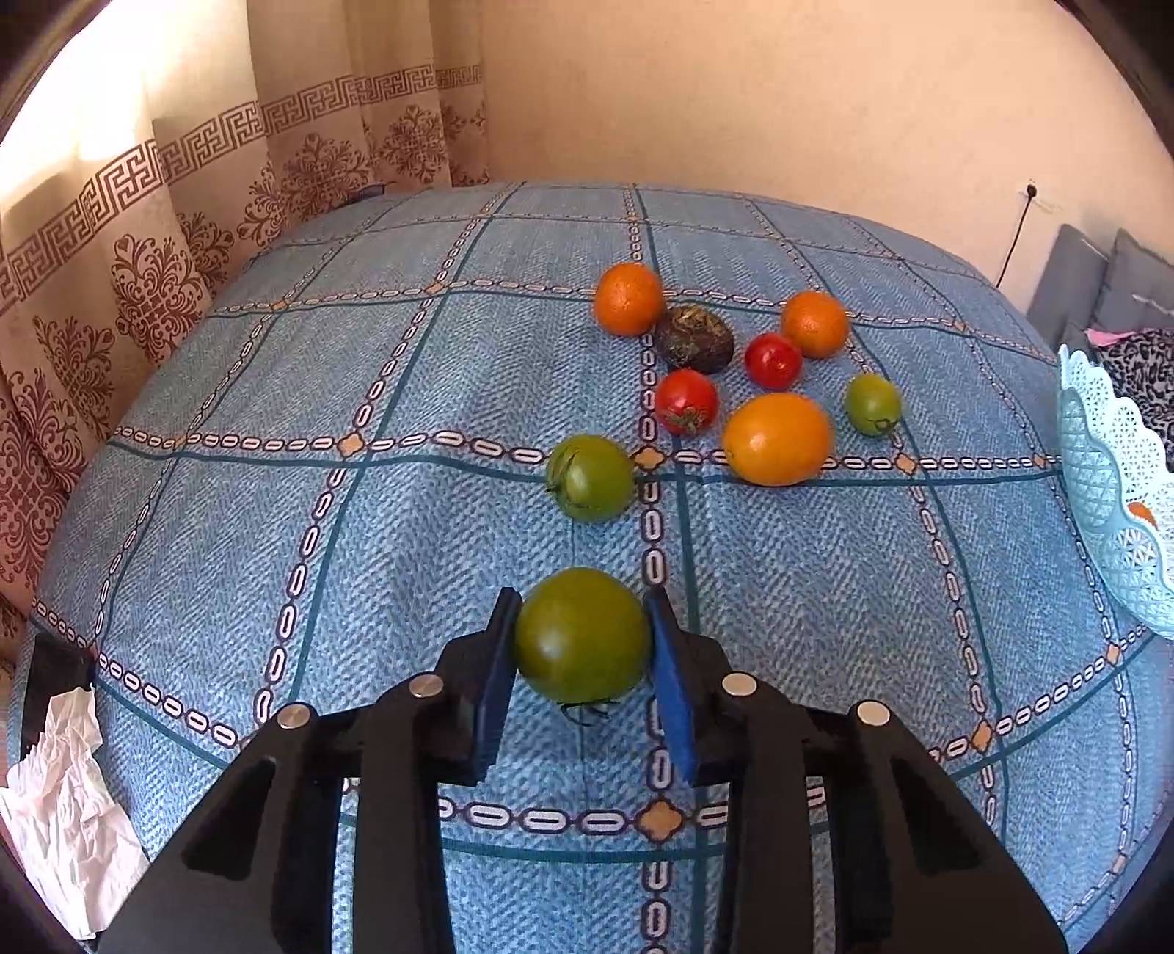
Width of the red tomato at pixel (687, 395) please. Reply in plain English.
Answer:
In reality, the red tomato at pixel (687, 395) is 1.0 inches wide.
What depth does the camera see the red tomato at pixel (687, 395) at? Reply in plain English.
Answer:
The photo places the red tomato at pixel (687, 395) at a depth of 6.7 inches.
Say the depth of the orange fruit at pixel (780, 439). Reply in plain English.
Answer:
As far as I can tell, the orange fruit at pixel (780, 439) is 5.9 inches from the camera.
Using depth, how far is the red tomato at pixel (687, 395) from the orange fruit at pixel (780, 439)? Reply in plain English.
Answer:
Taking depth into account, the red tomato at pixel (687, 395) and the orange fruit at pixel (780, 439) are 1.6 inches apart.
